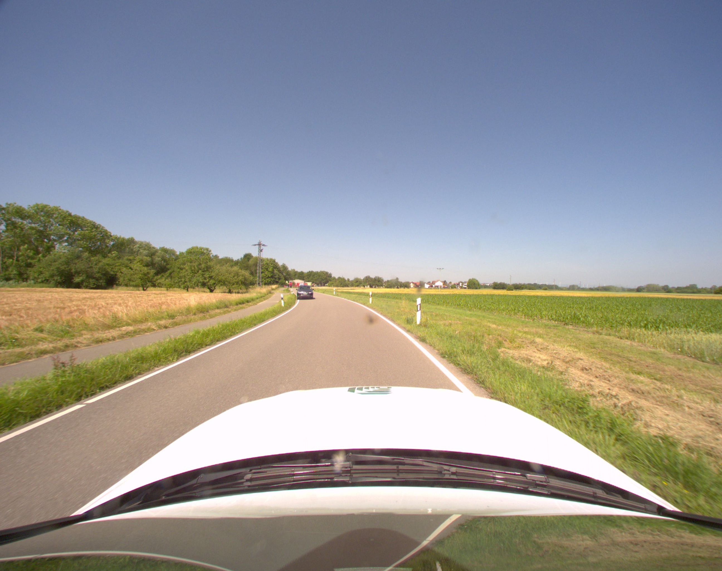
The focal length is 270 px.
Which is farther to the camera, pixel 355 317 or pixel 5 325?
pixel 355 317

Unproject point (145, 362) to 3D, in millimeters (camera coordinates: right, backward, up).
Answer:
(-4626, -5667, -1625)

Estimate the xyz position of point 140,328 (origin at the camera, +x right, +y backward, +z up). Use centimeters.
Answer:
(-905, -1086, -176)

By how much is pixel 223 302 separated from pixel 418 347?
1884 centimetres

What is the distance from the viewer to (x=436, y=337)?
7148 millimetres

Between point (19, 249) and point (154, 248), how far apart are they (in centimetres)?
2372

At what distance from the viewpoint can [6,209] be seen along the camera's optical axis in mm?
51980

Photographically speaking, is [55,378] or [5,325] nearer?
[55,378]

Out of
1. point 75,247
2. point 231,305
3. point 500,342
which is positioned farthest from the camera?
point 75,247

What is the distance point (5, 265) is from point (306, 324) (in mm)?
77513

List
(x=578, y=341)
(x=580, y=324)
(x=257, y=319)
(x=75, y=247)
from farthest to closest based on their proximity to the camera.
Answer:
(x=75, y=247) > (x=580, y=324) > (x=257, y=319) > (x=578, y=341)

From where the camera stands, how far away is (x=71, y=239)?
5818 cm

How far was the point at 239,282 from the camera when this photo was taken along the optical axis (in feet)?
157

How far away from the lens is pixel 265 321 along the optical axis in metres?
12.5

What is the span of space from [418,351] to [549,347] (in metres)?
5.43

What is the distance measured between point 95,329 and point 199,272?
1567 inches

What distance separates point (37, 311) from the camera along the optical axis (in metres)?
11.6

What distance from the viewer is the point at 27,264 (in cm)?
5224

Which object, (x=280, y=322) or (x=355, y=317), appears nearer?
(x=280, y=322)

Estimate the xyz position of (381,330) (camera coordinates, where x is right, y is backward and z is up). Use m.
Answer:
(0.50, -9.02, -1.54)

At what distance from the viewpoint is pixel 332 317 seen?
13.2 m

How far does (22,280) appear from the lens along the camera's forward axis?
168ft

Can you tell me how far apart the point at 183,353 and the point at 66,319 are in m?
6.52
